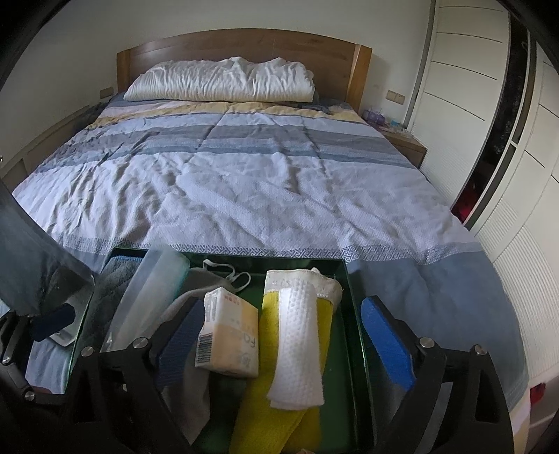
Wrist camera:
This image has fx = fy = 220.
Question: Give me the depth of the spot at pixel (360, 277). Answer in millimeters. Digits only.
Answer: 261

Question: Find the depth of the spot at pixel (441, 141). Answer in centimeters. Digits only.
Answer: 104.8

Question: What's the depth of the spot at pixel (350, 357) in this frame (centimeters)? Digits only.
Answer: 19.2

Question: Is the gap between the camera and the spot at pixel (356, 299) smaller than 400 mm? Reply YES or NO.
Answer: YES.

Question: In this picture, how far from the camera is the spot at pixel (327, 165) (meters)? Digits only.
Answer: 0.483

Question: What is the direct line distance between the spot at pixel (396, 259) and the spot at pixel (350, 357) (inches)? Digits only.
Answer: 6.6

